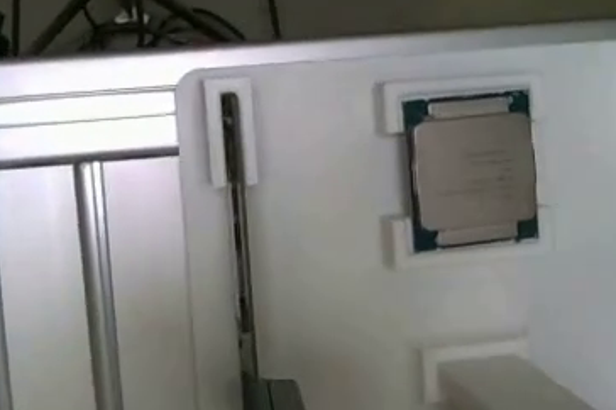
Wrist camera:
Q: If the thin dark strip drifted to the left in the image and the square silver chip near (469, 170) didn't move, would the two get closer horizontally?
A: no
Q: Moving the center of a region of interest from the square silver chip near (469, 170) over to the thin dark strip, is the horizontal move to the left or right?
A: left
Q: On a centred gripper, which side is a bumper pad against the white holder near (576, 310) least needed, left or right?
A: left
